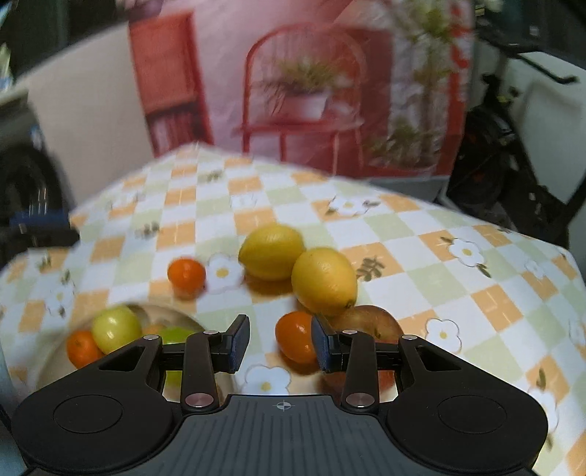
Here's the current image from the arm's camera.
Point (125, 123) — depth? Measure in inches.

~38.0 inches

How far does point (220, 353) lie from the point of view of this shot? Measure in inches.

~3.8 inches

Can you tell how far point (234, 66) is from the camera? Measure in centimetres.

~68.1 centimetres

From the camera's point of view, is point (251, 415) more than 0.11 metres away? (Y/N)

N

